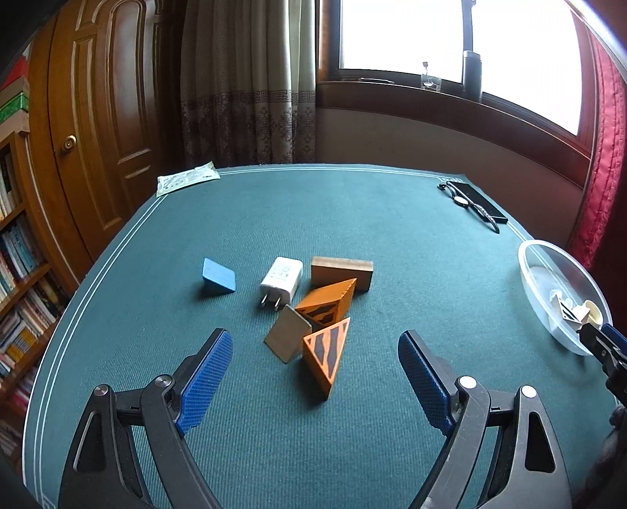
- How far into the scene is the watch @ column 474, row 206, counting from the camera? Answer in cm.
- 38.2 cm
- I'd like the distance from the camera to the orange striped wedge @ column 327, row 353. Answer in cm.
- 15.4 cm
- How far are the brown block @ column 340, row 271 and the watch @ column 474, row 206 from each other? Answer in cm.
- 34.7 cm
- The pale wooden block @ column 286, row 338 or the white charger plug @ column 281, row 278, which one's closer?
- the pale wooden block
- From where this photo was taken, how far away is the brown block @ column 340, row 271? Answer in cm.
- 22.7 cm
